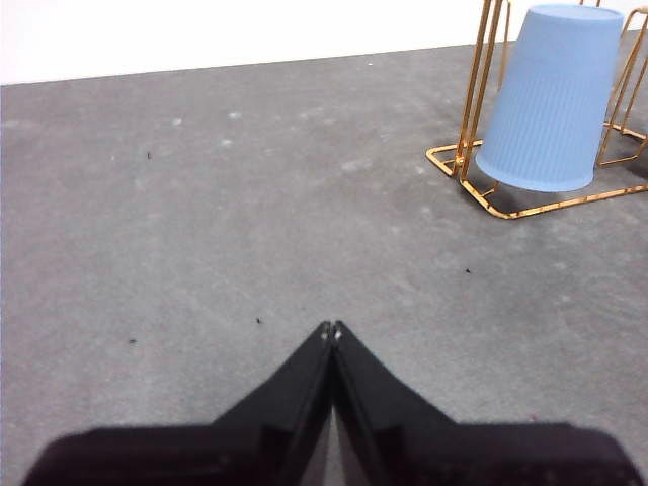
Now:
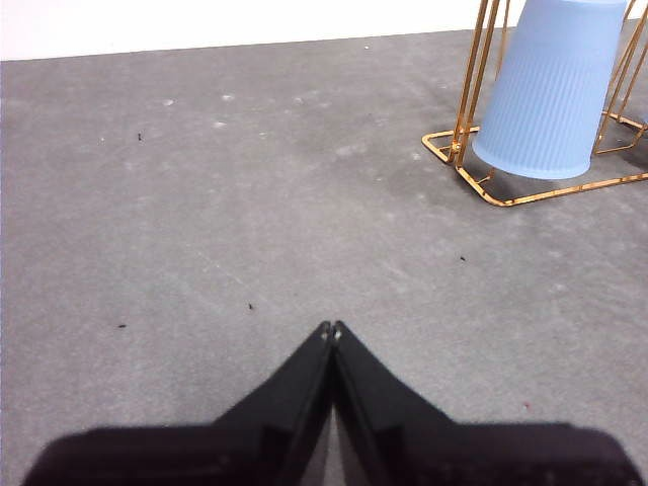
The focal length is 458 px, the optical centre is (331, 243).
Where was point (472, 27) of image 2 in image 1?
[473, 42]
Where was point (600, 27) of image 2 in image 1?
[599, 43]
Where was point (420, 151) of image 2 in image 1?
[425, 165]
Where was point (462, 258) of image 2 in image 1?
[467, 271]
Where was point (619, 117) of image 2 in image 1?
[622, 129]
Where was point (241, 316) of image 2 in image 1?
[249, 330]
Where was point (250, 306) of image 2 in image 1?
[258, 320]
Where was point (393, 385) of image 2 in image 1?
on the gripper
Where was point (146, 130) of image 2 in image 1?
[155, 148]
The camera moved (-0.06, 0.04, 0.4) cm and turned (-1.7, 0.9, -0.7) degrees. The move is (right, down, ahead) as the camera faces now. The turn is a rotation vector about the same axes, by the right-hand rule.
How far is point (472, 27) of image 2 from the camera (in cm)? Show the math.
Same point in image 1: (473, 42)
Lens distortion: small
Without the rotation = (473, 42) rotated by (1.7, -0.9, 0.7) degrees = (470, 28)
Shift in x = 470 - 472 = -2 px, too small to triangulate
Depth by eye: about 76.4 cm
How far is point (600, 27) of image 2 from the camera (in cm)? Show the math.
Same point in image 1: (599, 43)
Lens distortion: small
Without the rotation = (599, 43) rotated by (1.7, -0.9, 0.7) degrees = (595, 32)
Shift in x = 595 - 600 = -5 px, too small to triangulate
Depth by eye: about 26.3 cm
